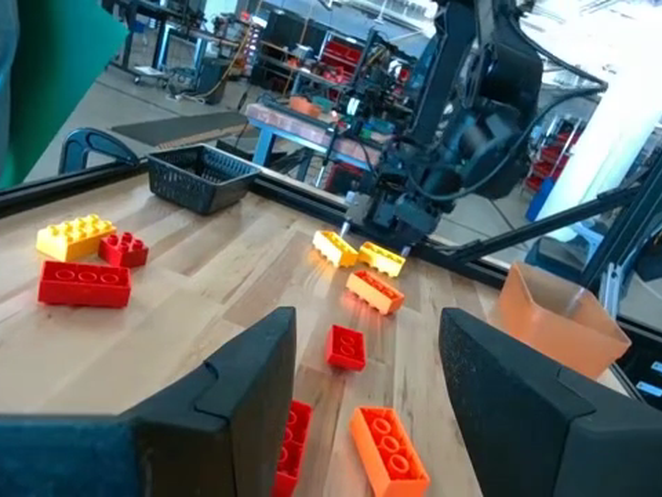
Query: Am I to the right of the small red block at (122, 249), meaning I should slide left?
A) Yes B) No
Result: A)
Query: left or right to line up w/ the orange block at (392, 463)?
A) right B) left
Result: A)
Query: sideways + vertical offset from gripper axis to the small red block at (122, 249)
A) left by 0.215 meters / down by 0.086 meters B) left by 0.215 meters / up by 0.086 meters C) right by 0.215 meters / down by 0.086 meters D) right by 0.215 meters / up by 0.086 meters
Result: A)
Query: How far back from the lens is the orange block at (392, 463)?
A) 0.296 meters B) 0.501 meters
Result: A)
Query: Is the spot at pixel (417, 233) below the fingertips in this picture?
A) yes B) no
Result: B)
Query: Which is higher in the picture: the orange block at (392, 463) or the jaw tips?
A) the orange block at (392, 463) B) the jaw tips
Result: B)
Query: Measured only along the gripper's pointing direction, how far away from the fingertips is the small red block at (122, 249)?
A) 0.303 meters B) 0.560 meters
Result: A)
